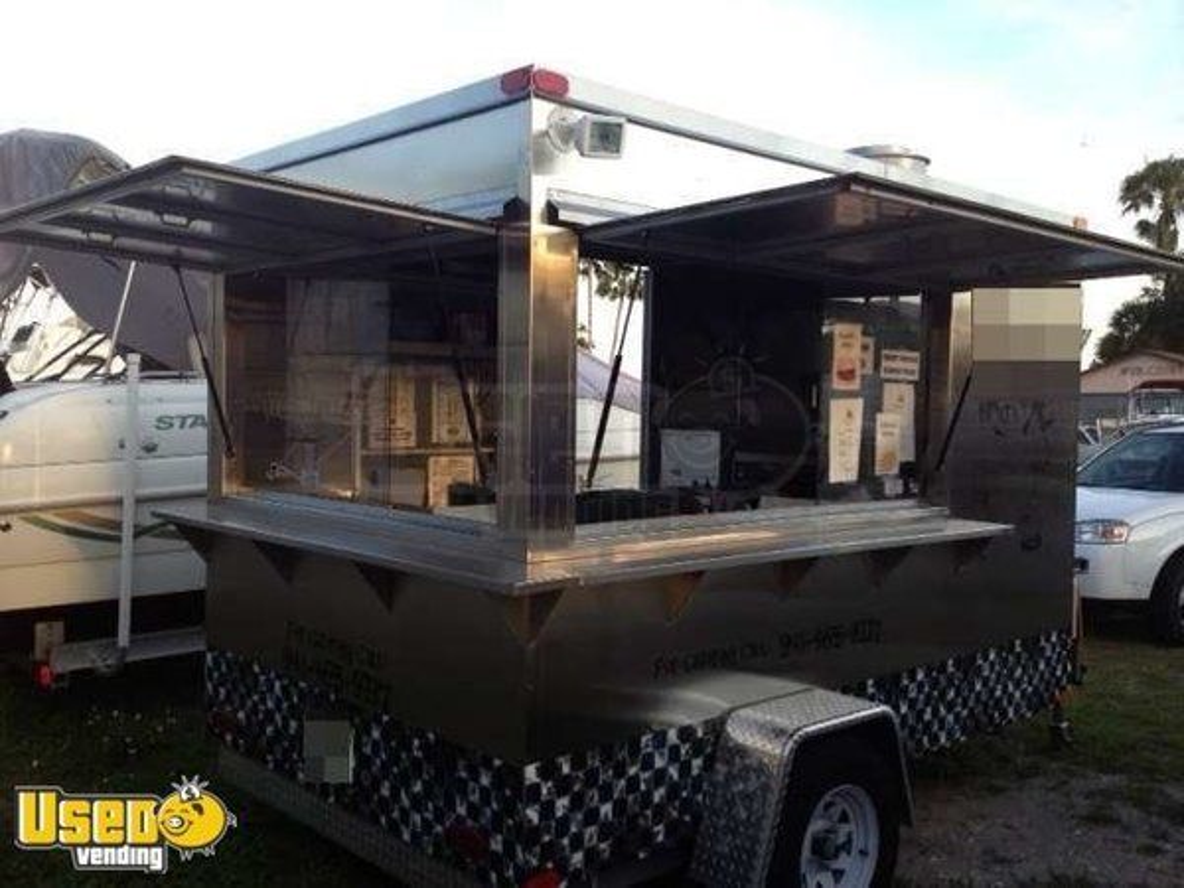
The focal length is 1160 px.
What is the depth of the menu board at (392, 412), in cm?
424.2
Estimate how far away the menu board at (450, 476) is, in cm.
395.1
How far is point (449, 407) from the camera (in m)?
4.047
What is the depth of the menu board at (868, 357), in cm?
470.7
